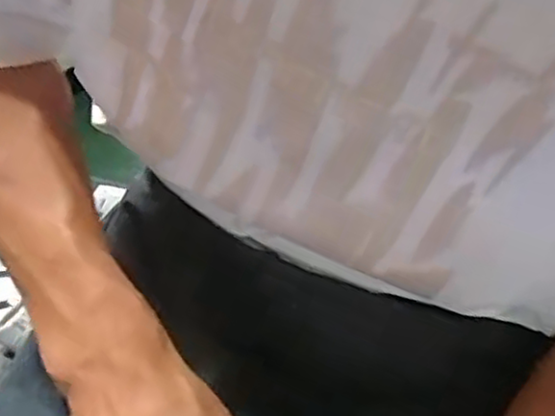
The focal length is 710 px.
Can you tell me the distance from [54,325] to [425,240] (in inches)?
7.32

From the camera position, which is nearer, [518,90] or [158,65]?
[518,90]

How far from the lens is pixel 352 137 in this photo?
317 mm

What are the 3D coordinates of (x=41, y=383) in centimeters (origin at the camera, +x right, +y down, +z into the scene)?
(-16.4, 12.3, 48.2)

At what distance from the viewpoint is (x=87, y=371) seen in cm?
34.3

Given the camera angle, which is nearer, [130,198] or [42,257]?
[42,257]

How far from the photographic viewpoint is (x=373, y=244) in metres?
0.35

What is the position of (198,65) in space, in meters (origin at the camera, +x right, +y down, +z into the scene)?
(-0.037, -0.066, 0.329)

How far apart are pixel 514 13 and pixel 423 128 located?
6.2 centimetres

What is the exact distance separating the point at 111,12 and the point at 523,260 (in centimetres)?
21.6

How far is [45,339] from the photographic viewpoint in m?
0.35

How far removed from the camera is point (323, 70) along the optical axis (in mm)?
294

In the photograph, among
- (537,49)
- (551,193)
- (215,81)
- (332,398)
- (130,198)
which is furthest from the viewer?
(130,198)

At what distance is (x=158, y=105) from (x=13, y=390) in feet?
0.83

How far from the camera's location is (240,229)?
40.0cm

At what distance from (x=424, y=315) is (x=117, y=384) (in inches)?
8.68

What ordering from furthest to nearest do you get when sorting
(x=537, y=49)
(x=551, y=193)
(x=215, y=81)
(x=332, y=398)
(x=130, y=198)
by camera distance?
(x=130, y=198), (x=332, y=398), (x=215, y=81), (x=551, y=193), (x=537, y=49)

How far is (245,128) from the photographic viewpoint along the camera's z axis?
0.34 metres

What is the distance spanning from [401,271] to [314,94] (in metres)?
0.10

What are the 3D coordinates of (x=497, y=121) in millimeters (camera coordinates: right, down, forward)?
(86, -34, 291)

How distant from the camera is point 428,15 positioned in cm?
26.9

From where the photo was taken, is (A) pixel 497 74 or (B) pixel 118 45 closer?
(A) pixel 497 74

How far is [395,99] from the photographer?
29.8cm
